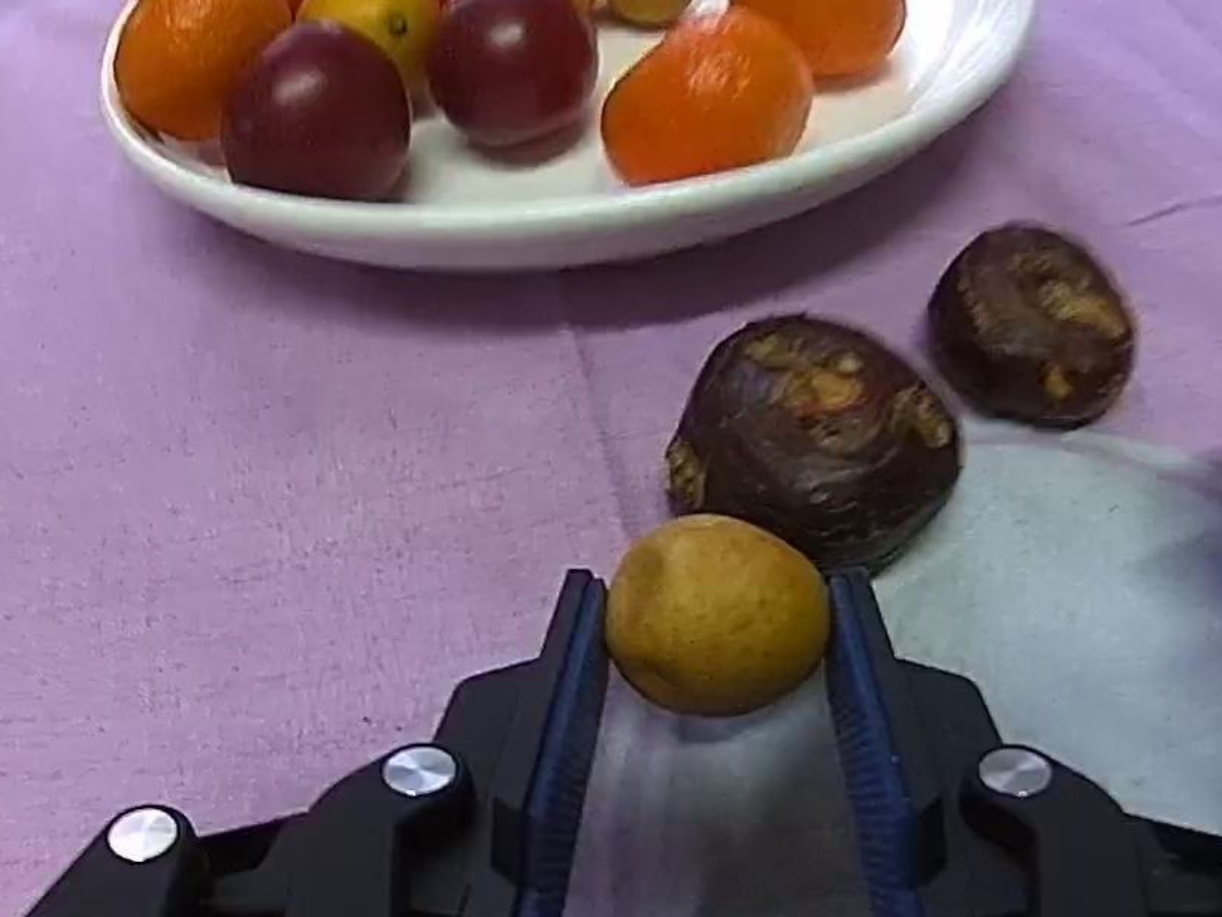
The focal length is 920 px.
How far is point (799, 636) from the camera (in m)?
0.11
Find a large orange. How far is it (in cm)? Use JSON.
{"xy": [722, 94], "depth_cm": 16.4}
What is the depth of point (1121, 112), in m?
0.23
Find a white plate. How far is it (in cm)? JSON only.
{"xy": [481, 223], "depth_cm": 14.6}
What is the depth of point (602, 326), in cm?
17.6
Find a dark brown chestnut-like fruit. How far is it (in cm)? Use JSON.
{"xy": [813, 438], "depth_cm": 13.6}
